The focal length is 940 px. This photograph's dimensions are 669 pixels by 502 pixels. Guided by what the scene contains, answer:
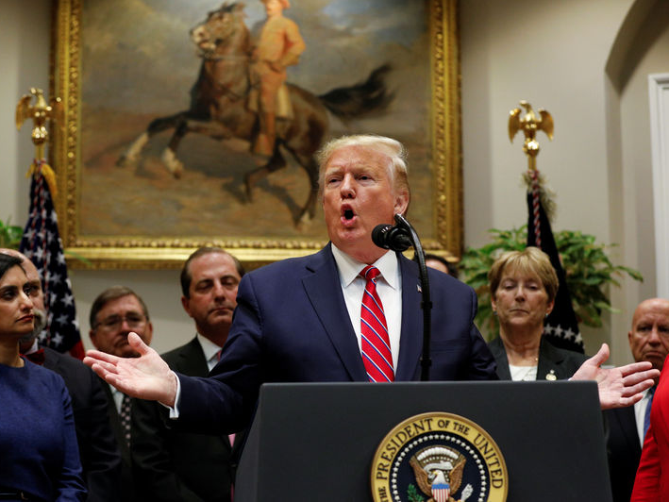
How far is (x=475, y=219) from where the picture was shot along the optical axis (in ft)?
23.1

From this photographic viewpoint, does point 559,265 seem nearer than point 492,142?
Yes

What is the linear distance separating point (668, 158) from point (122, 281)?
3958 millimetres

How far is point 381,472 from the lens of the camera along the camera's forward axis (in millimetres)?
1775

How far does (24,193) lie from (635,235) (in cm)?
438

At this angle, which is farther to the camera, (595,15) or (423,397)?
(595,15)

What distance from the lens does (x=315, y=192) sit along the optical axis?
274 inches

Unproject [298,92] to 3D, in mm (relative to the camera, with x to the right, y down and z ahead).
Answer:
(-263, -1165, 6906)

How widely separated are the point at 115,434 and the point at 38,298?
735mm

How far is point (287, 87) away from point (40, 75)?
1.77m

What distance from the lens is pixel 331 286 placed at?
251 cm

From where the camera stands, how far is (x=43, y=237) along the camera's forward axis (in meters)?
5.70

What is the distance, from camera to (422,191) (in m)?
7.01

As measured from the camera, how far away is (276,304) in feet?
8.07

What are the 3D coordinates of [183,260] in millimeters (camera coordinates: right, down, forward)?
(-1045, 69, 6510)

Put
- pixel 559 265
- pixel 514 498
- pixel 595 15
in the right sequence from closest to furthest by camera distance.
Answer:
1. pixel 514 498
2. pixel 559 265
3. pixel 595 15

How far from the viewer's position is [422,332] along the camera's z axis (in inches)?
96.4

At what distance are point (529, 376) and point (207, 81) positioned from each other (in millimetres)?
3528

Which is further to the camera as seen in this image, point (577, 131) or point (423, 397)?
point (577, 131)

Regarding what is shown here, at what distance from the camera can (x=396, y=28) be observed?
7102 mm

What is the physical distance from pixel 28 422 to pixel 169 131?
12.1ft

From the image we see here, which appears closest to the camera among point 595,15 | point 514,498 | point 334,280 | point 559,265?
point 514,498

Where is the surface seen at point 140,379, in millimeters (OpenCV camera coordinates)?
(-438, 290, 2120)
